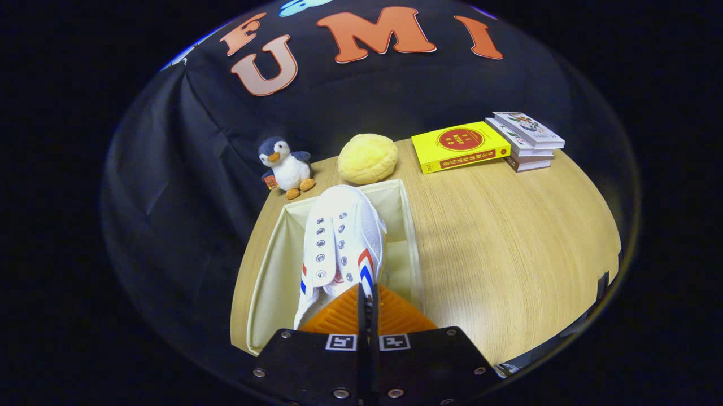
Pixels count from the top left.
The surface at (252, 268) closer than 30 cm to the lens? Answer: No.
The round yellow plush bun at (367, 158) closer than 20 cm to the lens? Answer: No.
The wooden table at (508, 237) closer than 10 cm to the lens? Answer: No.
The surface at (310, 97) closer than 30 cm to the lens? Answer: No.
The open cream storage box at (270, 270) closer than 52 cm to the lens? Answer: Yes.
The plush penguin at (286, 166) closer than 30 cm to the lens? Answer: No.
